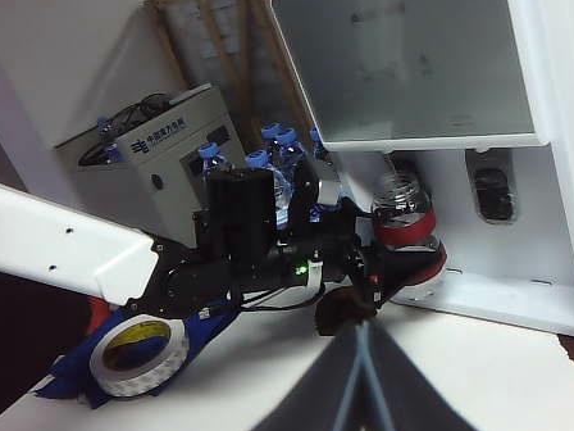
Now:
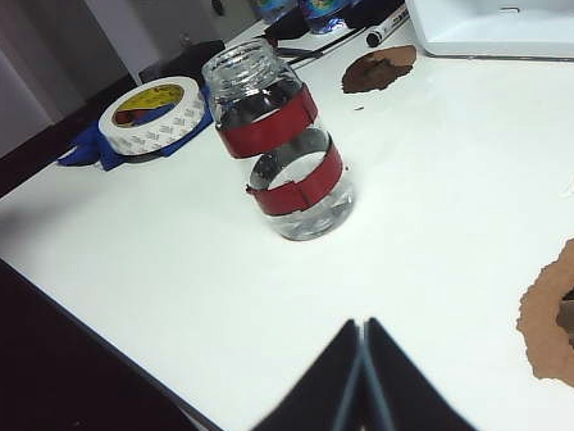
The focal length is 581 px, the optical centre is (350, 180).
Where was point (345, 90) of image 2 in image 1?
[320, 332]
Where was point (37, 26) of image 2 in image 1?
out of view
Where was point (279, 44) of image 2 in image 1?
hidden
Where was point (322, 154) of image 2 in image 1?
out of view
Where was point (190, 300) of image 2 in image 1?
out of view
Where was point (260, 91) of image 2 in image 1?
hidden
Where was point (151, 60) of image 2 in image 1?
hidden
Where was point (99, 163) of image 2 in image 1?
[83, 398]
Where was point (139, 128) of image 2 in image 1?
[131, 372]
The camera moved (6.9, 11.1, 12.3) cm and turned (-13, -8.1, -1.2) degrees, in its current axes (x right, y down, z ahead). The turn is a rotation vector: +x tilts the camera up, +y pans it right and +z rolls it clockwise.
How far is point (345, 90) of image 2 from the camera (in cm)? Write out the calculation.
Match in image 1: (320, 332)
Lens distortion: small
Without the rotation = (320, 332) rotated by (13, 8.1, 1.2) degrees = (401, 197)
Disparity in y = 197 - 90 = 107 px
Pixels from centre = 197 - 180 = 17 px
Depth = (focal length * move down - pixels from centre * move ahead) / disparity = (581 * 11.1 - 17 * 12.3) / 107 = (6449.1 - 209.1) / 107 = 6240 / 107 = 58.3 cm
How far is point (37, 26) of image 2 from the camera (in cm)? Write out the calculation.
Match in image 1: out of view, so can't triangulate
Estimated depth: about 355.7 cm
